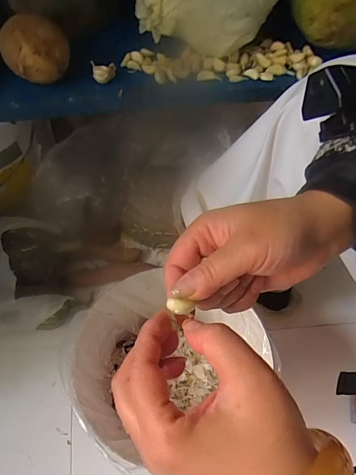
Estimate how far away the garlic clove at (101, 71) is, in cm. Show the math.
Edge pixels: (92, 72), (116, 72)
Real span ≈ 3.1 cm
Span in the image = 116 - 92 = 24 px
Focal length ≈ 340 px
Distance = focal length * real span / span in the image = 340 * 3.1 / 24 = 43.9 cm
